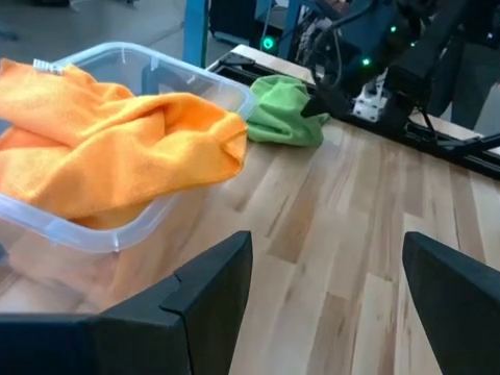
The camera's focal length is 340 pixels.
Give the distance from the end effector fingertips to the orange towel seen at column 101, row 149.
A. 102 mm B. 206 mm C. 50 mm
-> B
